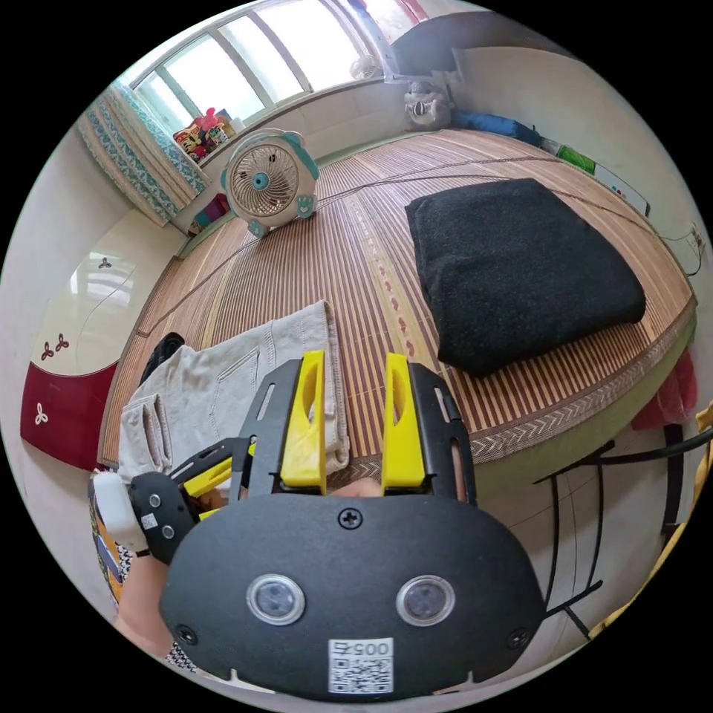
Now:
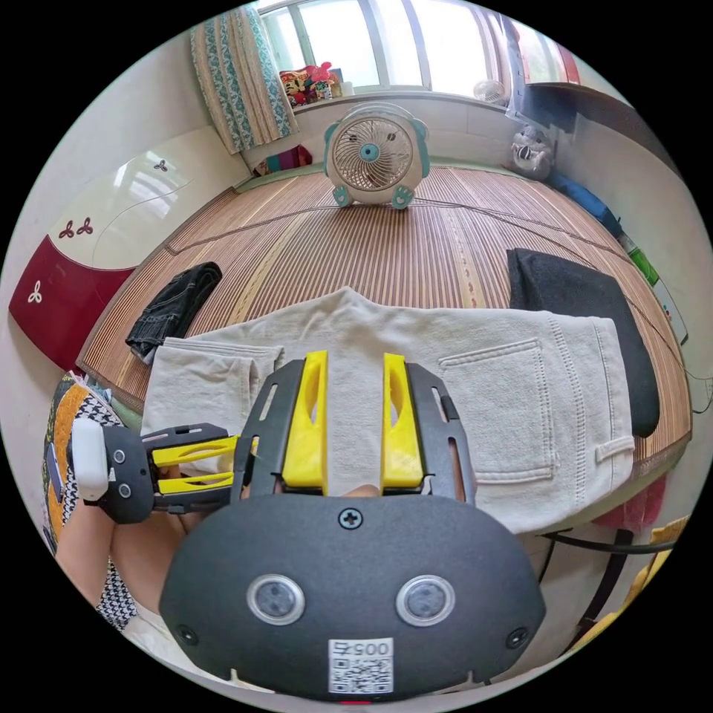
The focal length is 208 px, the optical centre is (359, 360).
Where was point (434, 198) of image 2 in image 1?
[339, 191]
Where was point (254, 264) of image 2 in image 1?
[204, 320]
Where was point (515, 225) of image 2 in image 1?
[418, 179]
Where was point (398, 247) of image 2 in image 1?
[309, 253]
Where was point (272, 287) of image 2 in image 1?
[221, 333]
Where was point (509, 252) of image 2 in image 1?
[407, 207]
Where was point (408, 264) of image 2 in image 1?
[319, 264]
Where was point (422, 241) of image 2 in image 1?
[329, 236]
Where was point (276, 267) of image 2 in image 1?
[220, 315]
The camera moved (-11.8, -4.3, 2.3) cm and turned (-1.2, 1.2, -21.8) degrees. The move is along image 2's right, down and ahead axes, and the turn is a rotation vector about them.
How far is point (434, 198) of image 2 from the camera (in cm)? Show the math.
In image 1: (339, 191)
Lens distortion: too large to triangulate
Depth ≈ 58.6 cm
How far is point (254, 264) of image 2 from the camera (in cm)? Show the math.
In image 1: (204, 320)
Lens distortion: too large to triangulate
Depth ≈ 50.7 cm
